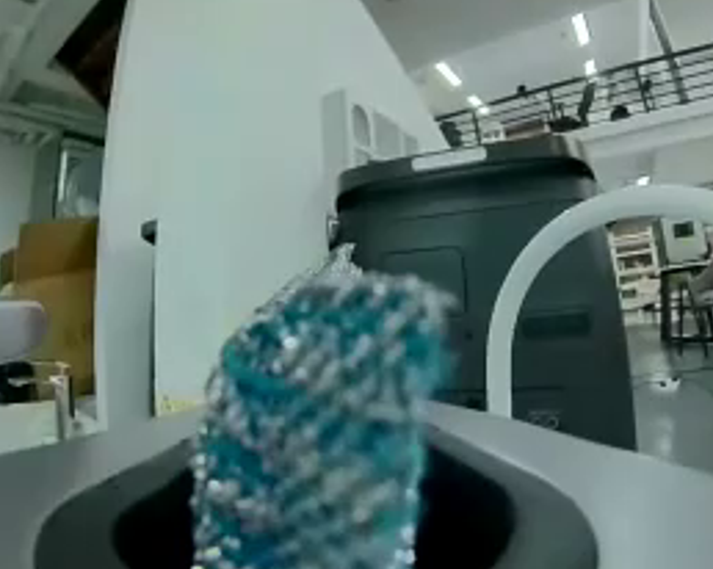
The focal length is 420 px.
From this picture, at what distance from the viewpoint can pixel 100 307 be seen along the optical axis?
4.288ft

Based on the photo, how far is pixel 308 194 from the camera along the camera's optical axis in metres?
0.741

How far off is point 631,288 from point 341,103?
12.194 ft

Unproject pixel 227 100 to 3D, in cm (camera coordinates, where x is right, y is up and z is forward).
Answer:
(-20.0, 28.1, 58.5)

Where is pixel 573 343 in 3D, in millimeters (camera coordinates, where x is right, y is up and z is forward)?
(361, -108, 675)

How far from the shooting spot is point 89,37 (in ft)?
6.445

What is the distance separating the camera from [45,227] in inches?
47.31

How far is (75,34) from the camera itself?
6.290ft

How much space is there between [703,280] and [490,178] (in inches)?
144.08

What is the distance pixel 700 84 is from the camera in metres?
4.067

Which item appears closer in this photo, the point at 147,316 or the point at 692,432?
the point at 147,316

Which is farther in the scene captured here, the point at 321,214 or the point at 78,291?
the point at 78,291

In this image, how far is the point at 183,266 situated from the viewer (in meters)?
0.628

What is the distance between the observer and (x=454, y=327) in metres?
0.735

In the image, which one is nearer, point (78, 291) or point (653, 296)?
point (78, 291)

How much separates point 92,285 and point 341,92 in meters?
1.583

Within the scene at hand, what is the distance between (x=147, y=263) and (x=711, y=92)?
6.283 m

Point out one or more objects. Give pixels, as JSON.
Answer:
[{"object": "scrubber", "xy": [308, 520]}]
